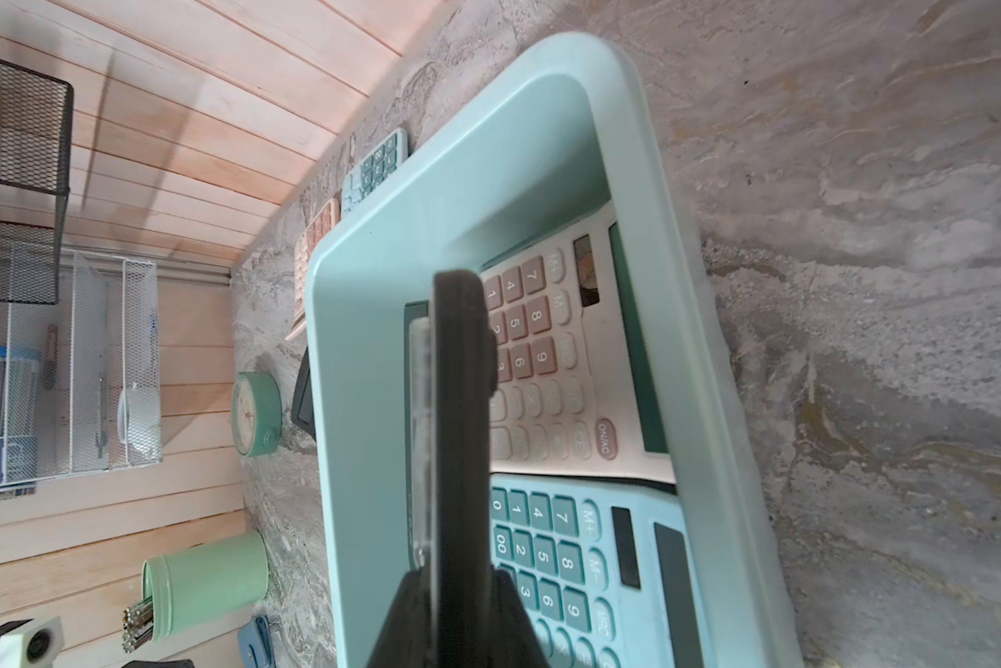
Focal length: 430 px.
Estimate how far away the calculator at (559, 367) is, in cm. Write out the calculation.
Actual size ≈ 12.0 cm
Opposite edges: (532, 243), (583, 475)
Size in the image = √((583 - 532)² + (475 - 243)²) = 238 px
Depth = focal length · actual size / size in the image = 430 · 12.0 / 238 = 21.7 cm
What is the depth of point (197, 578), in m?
0.636
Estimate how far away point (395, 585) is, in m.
0.263
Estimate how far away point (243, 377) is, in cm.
68.5
